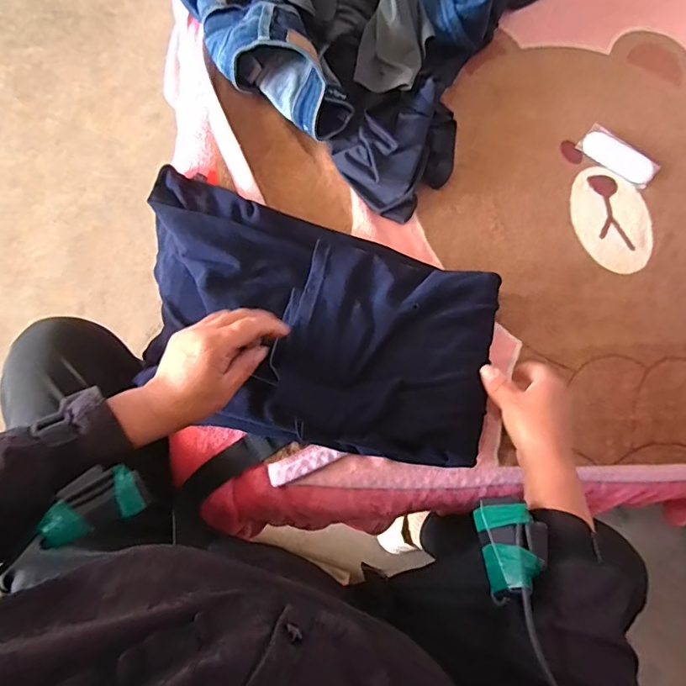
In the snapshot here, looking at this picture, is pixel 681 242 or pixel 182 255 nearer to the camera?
pixel 182 255

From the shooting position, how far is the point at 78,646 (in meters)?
0.21

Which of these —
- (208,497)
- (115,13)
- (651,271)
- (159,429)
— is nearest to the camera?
(159,429)

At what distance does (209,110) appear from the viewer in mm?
602

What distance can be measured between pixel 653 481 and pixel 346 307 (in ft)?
1.31

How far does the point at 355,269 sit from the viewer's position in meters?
0.53

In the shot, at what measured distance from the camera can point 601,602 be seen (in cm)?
34.0

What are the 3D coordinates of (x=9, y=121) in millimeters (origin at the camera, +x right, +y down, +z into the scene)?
(-685, -455, 1018)

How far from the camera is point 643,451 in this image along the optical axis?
0.55 meters

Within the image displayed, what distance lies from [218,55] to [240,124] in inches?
2.89

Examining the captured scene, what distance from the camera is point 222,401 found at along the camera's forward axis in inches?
16.06

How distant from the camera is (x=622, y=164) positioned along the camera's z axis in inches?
24.84

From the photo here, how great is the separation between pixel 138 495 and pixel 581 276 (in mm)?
524

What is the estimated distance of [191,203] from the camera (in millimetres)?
557

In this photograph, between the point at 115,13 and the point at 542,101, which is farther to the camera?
the point at 115,13

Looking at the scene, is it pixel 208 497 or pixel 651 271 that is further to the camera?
pixel 651 271

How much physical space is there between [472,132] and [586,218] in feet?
0.59

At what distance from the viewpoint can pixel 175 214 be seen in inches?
21.47

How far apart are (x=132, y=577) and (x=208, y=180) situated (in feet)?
1.50

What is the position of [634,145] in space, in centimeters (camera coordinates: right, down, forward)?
(37.7, -25.6, 64.0)

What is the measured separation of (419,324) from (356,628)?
299 millimetres

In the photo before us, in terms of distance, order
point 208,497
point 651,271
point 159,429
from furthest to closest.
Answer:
1. point 651,271
2. point 208,497
3. point 159,429

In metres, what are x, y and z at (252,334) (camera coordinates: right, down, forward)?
(-0.076, -0.007, 0.414)
